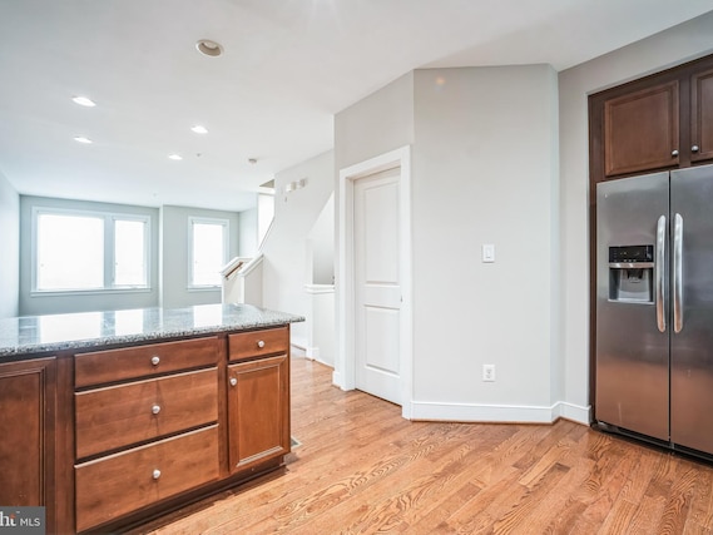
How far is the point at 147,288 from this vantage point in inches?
337

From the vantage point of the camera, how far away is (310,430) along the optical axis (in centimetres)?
249

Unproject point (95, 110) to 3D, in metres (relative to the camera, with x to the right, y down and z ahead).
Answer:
(-2.38, -1.43, 3.28)

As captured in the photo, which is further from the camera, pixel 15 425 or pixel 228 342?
pixel 228 342

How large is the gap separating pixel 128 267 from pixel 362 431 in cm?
809

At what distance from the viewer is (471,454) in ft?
7.05

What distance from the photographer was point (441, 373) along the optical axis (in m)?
2.67

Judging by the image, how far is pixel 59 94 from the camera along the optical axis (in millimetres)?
2959

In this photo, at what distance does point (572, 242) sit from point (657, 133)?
83 centimetres

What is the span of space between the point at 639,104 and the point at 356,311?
255cm

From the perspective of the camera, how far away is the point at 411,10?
2.02 metres

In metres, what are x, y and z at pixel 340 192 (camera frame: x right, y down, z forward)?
(-0.15, -0.70, 3.32)

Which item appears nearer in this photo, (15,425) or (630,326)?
(15,425)

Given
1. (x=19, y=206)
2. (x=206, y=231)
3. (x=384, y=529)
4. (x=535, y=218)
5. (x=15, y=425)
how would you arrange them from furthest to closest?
1. (x=206, y=231)
2. (x=19, y=206)
3. (x=535, y=218)
4. (x=384, y=529)
5. (x=15, y=425)

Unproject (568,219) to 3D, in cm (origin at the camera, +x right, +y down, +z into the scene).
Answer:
(157, -35, 263)

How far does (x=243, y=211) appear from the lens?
935 cm

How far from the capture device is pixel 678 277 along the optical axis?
206cm

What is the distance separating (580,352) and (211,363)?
8.19 ft

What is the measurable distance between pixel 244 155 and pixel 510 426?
13.9 feet

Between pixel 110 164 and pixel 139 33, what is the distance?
3.63 meters

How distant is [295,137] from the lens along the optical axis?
158 inches

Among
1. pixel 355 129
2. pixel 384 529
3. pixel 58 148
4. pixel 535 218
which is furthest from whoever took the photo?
pixel 58 148

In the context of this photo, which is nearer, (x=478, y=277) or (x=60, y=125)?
(x=478, y=277)
